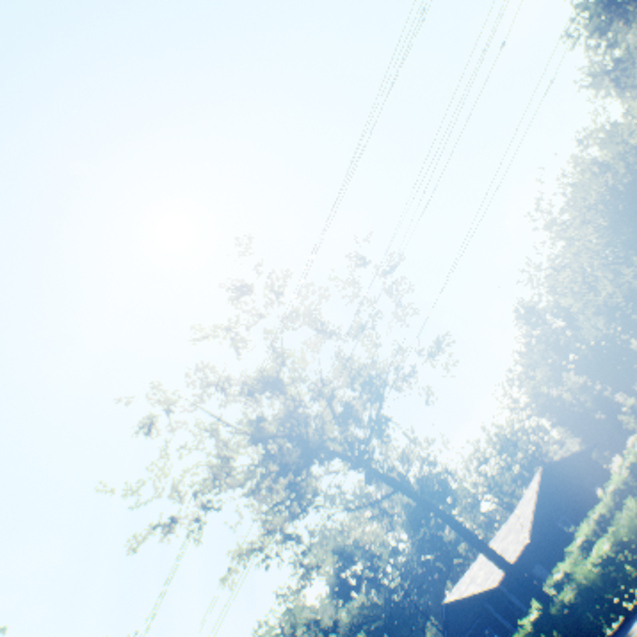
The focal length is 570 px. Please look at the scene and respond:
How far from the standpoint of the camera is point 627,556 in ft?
63.2

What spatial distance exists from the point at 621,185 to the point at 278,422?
39692 millimetres

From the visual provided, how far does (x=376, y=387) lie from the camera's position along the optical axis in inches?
1158

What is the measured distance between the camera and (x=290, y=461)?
2833 cm

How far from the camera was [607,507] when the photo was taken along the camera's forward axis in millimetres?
33487

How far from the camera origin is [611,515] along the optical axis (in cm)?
3326

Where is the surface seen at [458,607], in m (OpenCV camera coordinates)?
(10.03, 19.70, 41.21)

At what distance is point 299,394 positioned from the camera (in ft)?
96.7

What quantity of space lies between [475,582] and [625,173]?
118 ft

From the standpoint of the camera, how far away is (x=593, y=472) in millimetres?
44961

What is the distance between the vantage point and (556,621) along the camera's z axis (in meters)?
22.5

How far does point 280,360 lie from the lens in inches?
1116

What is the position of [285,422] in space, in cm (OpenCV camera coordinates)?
(-138, 489, 2965)

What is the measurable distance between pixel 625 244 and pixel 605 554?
37511 millimetres

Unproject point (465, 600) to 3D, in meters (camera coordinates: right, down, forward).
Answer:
(10.32, 18.86, 40.33)
